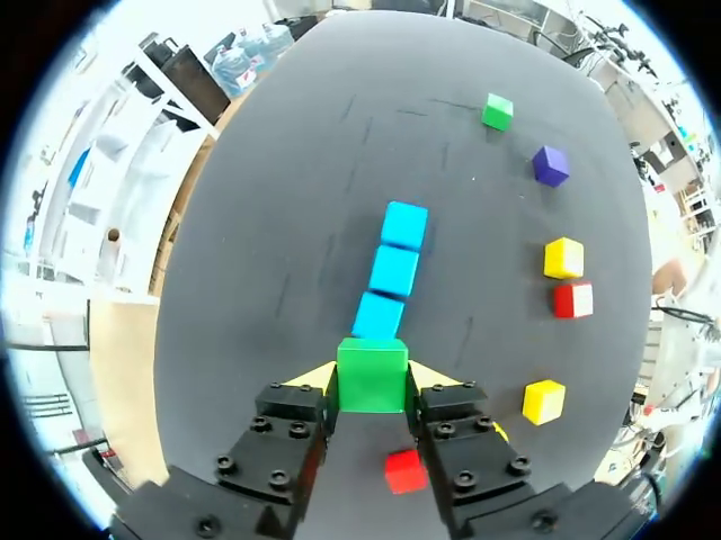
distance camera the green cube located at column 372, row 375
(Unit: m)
Maybe 0.098 m.
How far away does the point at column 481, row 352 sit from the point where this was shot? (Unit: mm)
Somewhere near 181 mm.
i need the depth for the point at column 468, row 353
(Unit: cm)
Its depth is about 18.2 cm.
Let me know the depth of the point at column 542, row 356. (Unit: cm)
Approximately 17.4 cm.
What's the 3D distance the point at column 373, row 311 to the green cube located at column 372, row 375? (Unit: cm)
Around 7.0 cm, point to point.
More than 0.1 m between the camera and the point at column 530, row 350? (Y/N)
Y.
